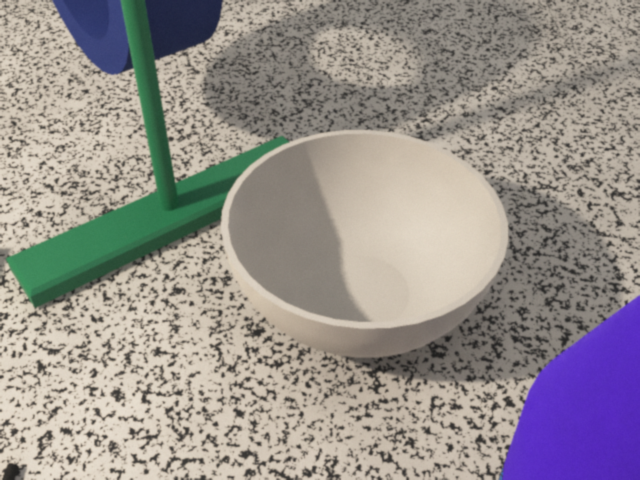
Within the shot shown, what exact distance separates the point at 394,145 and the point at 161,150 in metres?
0.11

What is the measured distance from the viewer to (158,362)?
0.34 meters

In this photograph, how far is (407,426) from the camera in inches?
12.52

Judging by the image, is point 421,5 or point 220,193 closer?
point 220,193

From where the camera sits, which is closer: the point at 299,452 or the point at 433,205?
the point at 299,452

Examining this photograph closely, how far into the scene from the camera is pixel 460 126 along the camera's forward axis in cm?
46.1

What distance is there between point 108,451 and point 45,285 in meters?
0.09

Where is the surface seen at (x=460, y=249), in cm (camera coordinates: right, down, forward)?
(6.5, 0.4, 36.0)

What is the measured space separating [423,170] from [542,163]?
0.10 meters

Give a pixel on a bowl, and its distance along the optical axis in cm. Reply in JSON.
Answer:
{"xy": [363, 240], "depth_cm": 38.6}

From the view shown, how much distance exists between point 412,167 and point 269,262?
82mm

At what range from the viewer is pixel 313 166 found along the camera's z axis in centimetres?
37.6

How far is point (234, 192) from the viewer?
0.34 m

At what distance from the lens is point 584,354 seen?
148mm

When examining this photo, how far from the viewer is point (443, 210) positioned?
1.215ft

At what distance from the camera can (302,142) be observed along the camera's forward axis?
0.37m

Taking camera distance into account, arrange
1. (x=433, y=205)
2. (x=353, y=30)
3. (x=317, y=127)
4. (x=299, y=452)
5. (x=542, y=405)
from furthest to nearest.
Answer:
(x=353, y=30) → (x=317, y=127) → (x=433, y=205) → (x=299, y=452) → (x=542, y=405)

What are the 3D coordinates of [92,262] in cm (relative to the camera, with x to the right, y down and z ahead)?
(-10.7, 1.1, 36.6)
